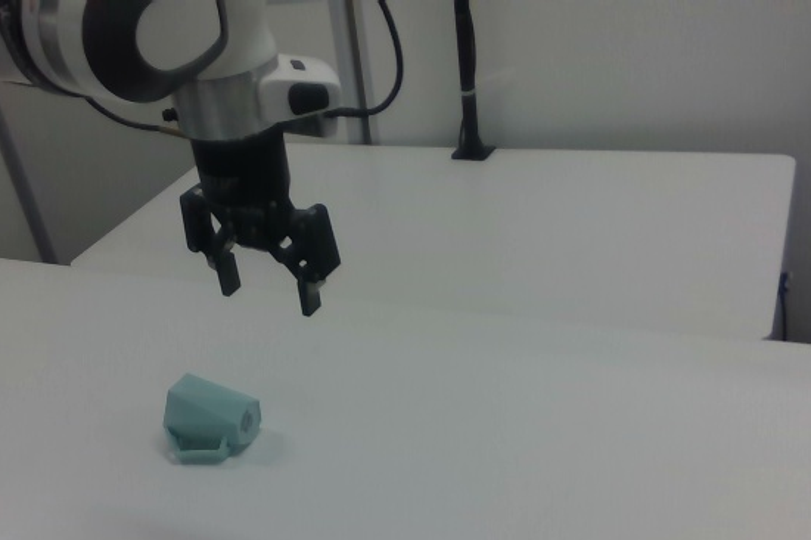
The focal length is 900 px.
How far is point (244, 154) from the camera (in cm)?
69.2
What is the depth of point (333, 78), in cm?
68.9
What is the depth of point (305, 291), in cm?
76.8
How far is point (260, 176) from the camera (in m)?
0.706
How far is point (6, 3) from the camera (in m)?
0.595
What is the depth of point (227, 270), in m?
0.818
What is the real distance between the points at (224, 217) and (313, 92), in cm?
13.5
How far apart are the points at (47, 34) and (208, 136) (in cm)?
14.2
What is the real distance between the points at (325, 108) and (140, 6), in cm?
17.9
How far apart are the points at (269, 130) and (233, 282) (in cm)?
16.4
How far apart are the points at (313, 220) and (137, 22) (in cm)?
21.6
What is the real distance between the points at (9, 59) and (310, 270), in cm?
27.8
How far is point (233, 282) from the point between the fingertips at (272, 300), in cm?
4.4
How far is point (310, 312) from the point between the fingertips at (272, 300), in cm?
4.9
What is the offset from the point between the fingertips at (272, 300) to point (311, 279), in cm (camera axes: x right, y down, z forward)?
3.8, -1.4, -5.5
